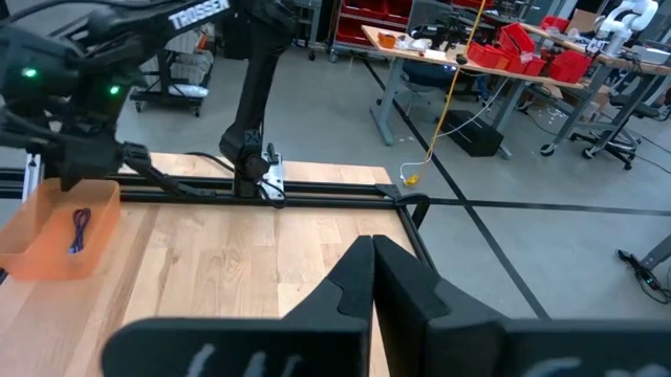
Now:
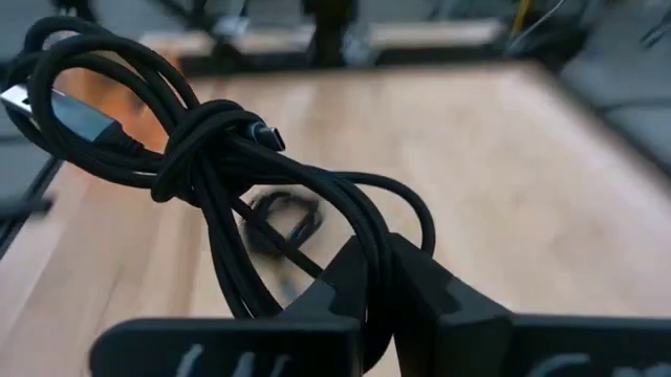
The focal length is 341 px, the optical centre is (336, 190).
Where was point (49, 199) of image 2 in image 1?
out of view
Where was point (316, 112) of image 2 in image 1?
[222, 248]
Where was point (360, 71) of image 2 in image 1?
[267, 208]
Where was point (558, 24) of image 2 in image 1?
[474, 129]
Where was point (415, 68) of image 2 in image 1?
[311, 209]
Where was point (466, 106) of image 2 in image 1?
[337, 250]
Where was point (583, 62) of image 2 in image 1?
[493, 163]
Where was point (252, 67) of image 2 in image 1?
[180, 200]
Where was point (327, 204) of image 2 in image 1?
hidden
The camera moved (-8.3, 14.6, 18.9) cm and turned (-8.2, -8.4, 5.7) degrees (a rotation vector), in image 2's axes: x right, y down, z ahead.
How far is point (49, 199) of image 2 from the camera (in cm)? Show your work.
Match in image 1: out of view, so can't triangulate
Estimated depth ≈ 36.6 cm
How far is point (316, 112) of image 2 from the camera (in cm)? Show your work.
Match in image 1: (222, 248)
Lens distortion: small
Without the rotation = (222, 248) rotated by (8.2, 8.4, -5.7) degrees = (280, 205)
Disparity in y = 205 − 112 = 93 px
Pixels from centre = 205 − 190 = 15 px
Depth = (focal length × move down − pixels from centre × move ahead) / disparity = (341 × 14.6 − 15 × 18.9) / 93 = (4978.6 − 283.5) / 93 = 4695.1 / 93 = 50.5 cm
